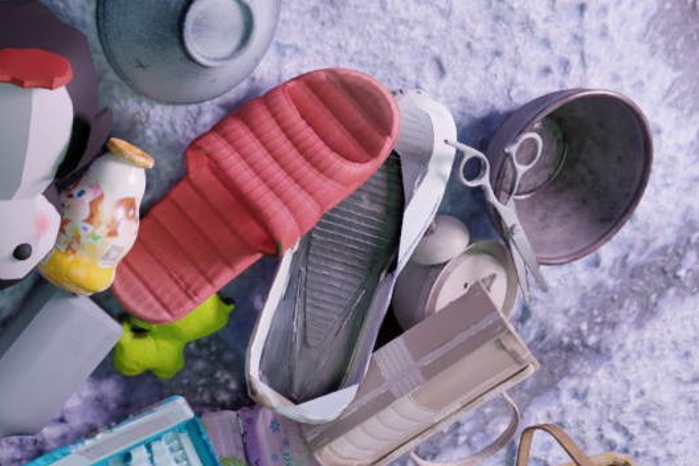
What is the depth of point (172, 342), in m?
0.919
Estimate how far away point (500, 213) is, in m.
0.917
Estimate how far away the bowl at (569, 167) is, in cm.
97.2
